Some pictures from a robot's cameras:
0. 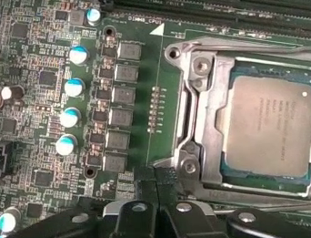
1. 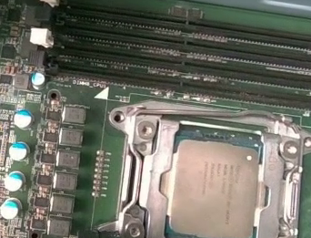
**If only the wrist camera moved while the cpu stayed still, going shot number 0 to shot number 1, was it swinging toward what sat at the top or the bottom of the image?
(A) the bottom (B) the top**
B

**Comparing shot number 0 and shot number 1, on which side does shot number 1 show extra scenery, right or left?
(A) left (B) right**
B

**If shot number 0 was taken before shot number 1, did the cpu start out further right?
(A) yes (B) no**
A

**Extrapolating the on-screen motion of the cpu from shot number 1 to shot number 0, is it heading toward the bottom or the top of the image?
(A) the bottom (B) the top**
B

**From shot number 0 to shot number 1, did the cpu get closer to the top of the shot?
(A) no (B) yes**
A

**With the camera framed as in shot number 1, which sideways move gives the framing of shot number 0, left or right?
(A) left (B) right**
A

